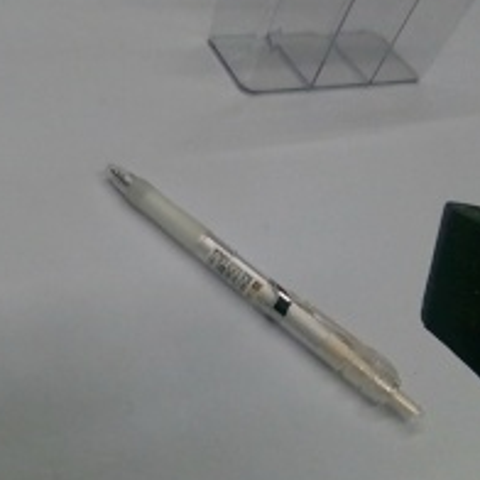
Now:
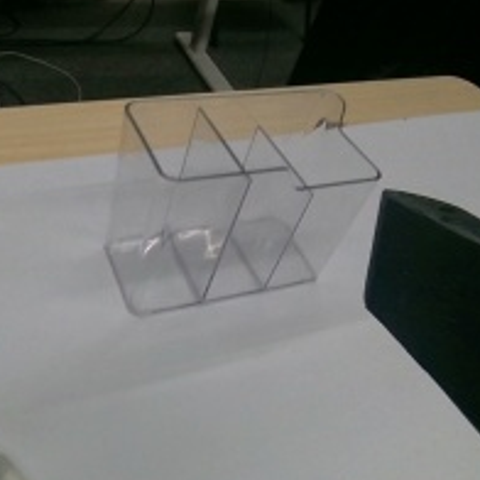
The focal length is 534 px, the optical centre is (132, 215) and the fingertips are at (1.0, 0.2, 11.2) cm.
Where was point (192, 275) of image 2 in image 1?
[299, 68]
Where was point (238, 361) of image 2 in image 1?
[348, 141]
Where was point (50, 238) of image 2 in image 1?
[151, 35]
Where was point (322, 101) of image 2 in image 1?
out of view
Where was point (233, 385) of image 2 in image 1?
[347, 157]
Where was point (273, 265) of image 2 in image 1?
[376, 66]
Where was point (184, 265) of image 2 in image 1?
[291, 61]
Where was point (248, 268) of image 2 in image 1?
[353, 66]
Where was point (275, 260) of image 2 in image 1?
[378, 63]
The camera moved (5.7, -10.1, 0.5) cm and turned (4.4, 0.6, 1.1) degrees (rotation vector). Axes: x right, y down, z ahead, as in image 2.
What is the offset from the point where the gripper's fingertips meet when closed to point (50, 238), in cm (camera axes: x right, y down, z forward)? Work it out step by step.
In image 1: (151, 35)
Lens distortion: small
With the camera's turn undone = (151, 35) rotated by (-4.4, -0.6, -1.1) degrees = (142, 79)
Parallax in y = 79 - 238 = -159 px
Pixels from centre = 79 - 215 = -136 px
Depth = (focal length · move down - pixels from centre · move ahead) / parallax = (534 · (-10.1) - (-136) · 0.5) / (-159) = (-5393.4 - (-68)) / (-159) = -5325.4 / (-159) = 33.5 cm
Right of the camera = (x - centre x) · depth / focal length = (50 - 132) · 33.5 / 534 = -5.1 cm
Down from the camera = (y - centre y) · depth / focal length = (238 - 215) · 33.5 / 534 = 1.4 cm
From the fingertips = (right, down, depth) - fingertips = (-5.1, 1.4, 33.5) - (1.0, 0.2, 11.2) = (-6.1, 1.2, 22.3) cm
Would closing now pinch that exact spot? no
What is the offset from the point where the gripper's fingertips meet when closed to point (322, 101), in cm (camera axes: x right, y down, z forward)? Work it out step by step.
In image 1: out of view, so can't triangulate
Depth by eye ≈ 29.7 cm
Right of the camera = (x - centre x) · depth / focal length = (322 - 132) · 29.7 / 534 = 10.6 cm
Down from the camera = (y - centre y) · depth / focal length = (101 - 215) · 29.7 / 534 = -6.3 cm
From the fingertips = (right, down, depth) - fingertips = (10.6, -6.3, 29.7) - (1.0, 0.2, 11.2) = (9.6, -6.5, 18.5) cm
Would closing now pinch that exact spot? no
